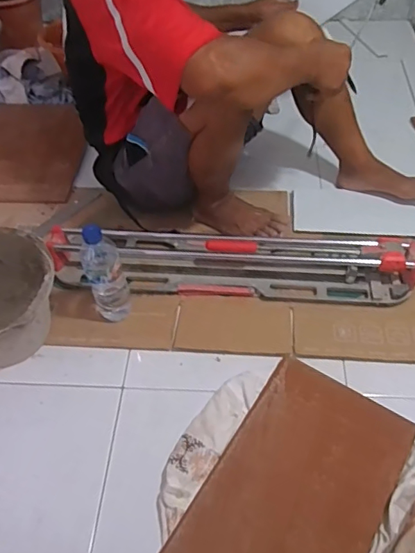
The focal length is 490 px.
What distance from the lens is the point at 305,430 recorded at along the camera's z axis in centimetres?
81.0

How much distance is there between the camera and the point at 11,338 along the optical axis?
841mm

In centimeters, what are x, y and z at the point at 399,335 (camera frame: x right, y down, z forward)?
(36.4, 11.1, 91.9)

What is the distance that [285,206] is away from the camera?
3.764ft

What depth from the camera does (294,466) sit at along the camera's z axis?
2.556 feet

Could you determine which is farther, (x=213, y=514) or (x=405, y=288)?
(x=405, y=288)

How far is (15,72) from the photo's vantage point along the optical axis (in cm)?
142.4

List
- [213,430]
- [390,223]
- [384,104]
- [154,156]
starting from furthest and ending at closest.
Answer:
[384,104]
[390,223]
[154,156]
[213,430]

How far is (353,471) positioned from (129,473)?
0.354 metres

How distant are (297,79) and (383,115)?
2.103 feet

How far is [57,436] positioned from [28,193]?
622 mm

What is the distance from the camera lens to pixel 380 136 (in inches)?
49.74

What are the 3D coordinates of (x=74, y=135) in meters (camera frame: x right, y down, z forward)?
(-0.366, -0.390, 1.347)

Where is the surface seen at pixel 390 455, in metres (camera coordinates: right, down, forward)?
(0.289, 0.281, 0.769)

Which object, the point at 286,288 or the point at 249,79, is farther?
the point at 286,288

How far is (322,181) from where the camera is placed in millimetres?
1228

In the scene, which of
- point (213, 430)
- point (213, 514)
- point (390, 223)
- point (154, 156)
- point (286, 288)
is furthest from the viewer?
point (390, 223)

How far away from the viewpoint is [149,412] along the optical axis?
85.5 cm

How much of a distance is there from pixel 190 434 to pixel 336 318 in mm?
358

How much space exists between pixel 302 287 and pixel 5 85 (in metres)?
1.072

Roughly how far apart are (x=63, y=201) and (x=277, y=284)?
56.8 centimetres

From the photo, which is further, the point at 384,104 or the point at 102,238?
the point at 384,104

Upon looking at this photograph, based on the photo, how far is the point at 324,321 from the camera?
3.109 ft
